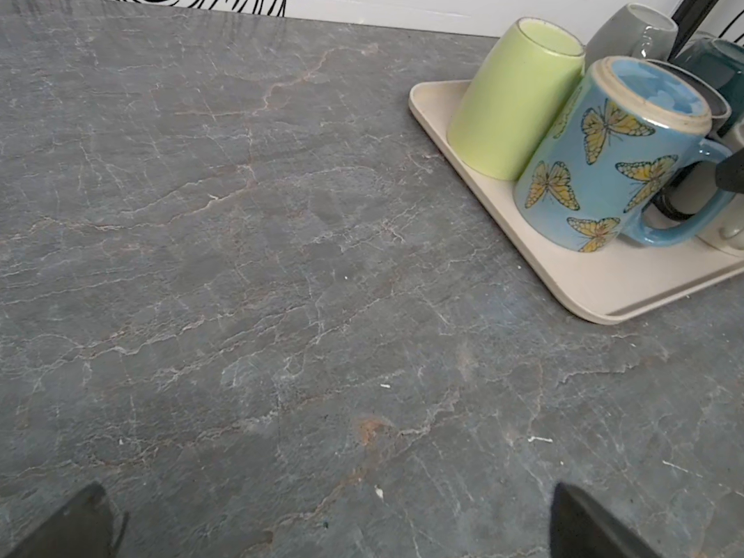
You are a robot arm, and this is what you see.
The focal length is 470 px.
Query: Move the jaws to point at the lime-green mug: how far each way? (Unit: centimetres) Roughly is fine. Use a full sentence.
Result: In its own frame, the gripper should go toward the lime-green mug by 14cm to the right and 1cm up.
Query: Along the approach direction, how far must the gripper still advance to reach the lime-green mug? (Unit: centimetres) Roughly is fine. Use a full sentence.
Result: Along the gripper's pointing direction, the lime-green mug lies ahead of the fingertips by 32cm.
